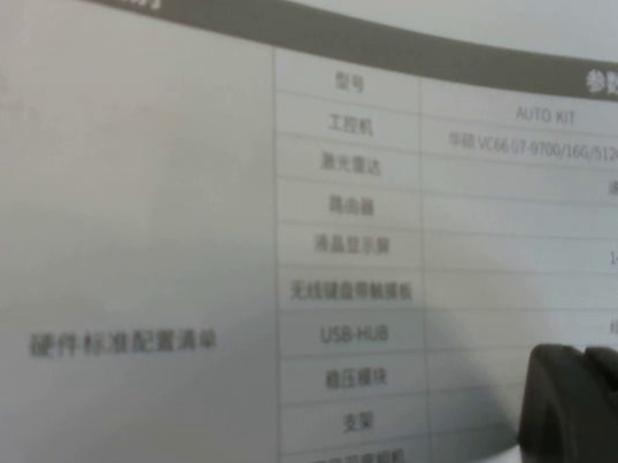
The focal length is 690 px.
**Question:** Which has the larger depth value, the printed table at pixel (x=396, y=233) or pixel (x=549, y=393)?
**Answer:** the printed table at pixel (x=396, y=233)

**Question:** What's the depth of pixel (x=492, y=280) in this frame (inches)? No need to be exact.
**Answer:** roughly 5 inches

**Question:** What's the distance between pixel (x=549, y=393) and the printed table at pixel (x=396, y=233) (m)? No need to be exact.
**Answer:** roughly 0.04 metres

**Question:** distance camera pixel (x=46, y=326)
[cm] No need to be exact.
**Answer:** roughly 10 centimetres

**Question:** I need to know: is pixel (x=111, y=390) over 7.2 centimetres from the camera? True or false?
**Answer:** true

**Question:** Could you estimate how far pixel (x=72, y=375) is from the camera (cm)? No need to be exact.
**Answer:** roughly 10 centimetres

